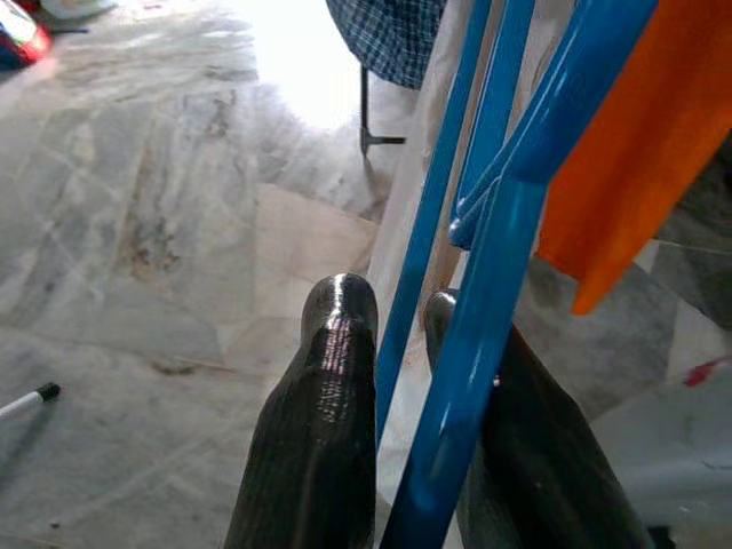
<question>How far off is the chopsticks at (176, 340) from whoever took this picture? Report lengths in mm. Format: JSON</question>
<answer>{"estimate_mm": null}</answer>
<question>Measured from the camera, is pixel (268, 264) farther than the blue bars at (480, 287)? Format: JSON</question>
<answer>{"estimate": true}</answer>
